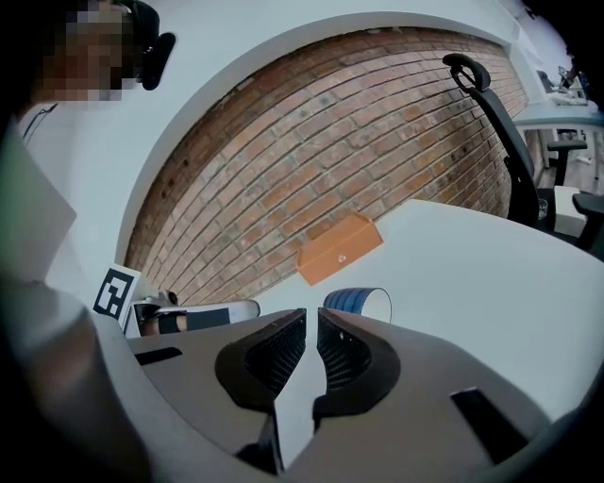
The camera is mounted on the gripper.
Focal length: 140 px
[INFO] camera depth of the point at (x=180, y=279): 0.596 m
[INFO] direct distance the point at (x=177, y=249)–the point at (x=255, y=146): 0.578 m
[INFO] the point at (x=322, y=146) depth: 0.409 m
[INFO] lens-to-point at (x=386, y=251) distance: 0.325 m
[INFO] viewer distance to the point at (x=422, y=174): 0.418 m
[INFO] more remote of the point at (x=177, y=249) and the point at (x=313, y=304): the point at (x=177, y=249)
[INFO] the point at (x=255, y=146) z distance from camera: 0.410 m
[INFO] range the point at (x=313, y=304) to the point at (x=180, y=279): 0.734 m
